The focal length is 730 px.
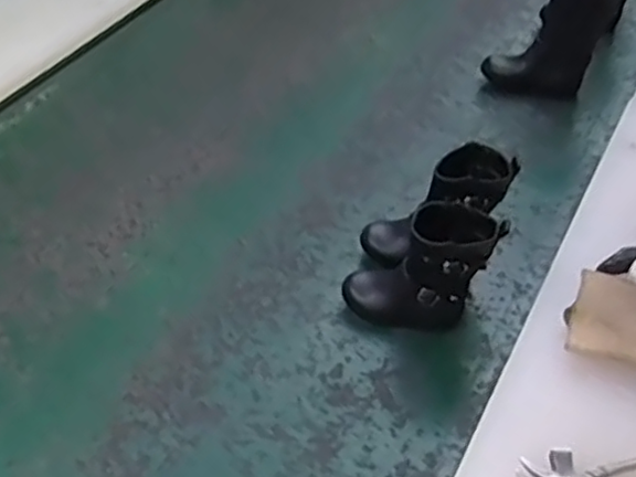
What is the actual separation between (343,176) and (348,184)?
2.1cm

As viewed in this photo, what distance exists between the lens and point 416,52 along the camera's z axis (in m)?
1.32

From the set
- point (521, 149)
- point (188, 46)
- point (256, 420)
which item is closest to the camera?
point (256, 420)

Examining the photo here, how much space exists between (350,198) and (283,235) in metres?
0.12

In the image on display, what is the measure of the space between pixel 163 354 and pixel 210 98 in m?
0.55

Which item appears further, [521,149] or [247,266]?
[521,149]

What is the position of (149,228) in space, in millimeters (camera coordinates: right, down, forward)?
(-226, -14, 979)

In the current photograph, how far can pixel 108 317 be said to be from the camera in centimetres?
86.7

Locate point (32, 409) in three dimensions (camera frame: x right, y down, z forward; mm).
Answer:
(-308, 184, 775)

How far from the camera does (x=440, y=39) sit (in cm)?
134.7

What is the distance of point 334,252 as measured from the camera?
94.7cm

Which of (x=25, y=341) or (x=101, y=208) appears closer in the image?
(x=25, y=341)

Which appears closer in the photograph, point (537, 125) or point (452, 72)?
point (537, 125)

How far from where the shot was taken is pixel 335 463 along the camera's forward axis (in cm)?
72.4

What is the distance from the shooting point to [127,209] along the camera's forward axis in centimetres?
100.9

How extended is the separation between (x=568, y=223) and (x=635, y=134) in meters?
0.24

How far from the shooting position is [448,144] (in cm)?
113.1

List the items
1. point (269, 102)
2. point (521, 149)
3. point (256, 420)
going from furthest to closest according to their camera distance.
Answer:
point (269, 102) > point (521, 149) > point (256, 420)

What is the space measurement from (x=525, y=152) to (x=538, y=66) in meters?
0.19

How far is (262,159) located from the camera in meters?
1.11

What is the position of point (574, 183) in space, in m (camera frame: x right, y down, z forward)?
(0.356, -0.075, 1.029)

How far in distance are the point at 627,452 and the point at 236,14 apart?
111.0 centimetres

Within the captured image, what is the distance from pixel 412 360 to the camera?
32.22 inches
